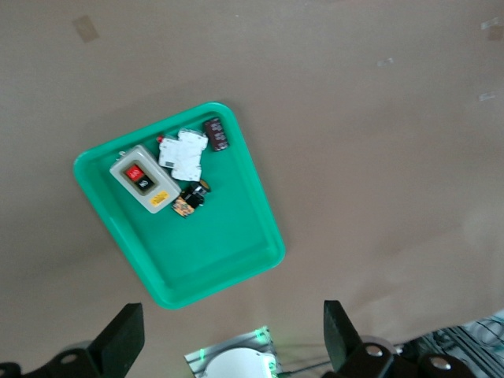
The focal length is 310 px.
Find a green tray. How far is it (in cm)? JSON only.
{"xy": [191, 257], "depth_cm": 58.4}
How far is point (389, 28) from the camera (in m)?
0.513
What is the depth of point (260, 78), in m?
0.497
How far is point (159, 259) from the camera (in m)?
0.571
